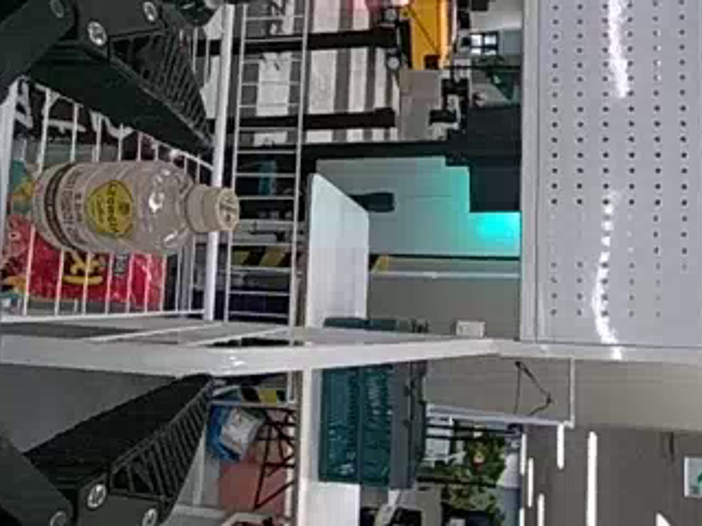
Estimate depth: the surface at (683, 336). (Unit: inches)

16.8

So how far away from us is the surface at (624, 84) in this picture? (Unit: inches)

18.0

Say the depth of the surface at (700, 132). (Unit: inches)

17.2

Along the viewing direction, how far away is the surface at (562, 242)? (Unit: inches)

18.1

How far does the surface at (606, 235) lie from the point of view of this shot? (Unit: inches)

17.8

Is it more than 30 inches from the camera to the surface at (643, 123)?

no

